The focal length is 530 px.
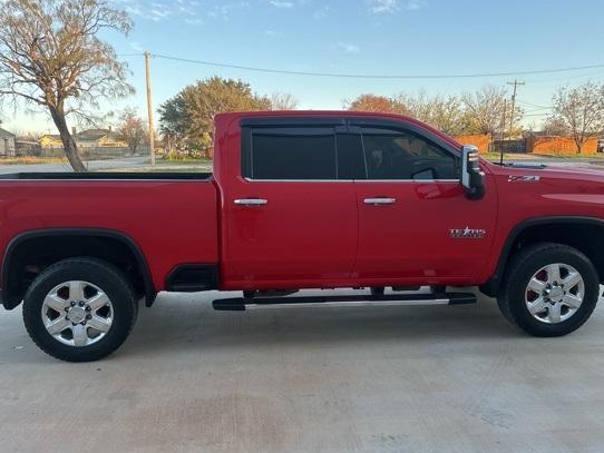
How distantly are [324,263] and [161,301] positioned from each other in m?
2.37

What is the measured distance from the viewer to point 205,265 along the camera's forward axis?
13.9ft

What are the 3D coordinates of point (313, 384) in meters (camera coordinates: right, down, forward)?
(0.08, 1.14, 3.80)

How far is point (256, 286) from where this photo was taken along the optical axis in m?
4.40

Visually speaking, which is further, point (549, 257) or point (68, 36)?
point (68, 36)

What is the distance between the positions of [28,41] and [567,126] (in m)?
53.1

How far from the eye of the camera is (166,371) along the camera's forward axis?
404 cm

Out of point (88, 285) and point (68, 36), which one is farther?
point (68, 36)

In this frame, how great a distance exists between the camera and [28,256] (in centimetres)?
417

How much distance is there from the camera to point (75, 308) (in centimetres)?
407

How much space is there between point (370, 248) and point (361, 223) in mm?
232

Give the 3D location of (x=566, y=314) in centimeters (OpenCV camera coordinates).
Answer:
(230, 77, 468)

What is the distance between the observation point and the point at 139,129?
73486mm

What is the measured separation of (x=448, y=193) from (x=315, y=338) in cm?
170

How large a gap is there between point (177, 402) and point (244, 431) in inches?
24.1

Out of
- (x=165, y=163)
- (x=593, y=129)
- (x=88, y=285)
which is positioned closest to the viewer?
(x=88, y=285)

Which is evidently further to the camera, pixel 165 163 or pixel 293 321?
pixel 165 163

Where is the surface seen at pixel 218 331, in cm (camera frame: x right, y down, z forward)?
(-78, 98, 493)

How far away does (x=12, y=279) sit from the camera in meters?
4.13

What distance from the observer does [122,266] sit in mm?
4464

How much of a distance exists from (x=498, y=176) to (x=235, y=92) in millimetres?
44292

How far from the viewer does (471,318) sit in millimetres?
5316

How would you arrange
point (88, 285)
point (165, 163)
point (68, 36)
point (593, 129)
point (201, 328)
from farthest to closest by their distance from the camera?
point (593, 129) → point (165, 163) → point (68, 36) → point (201, 328) → point (88, 285)
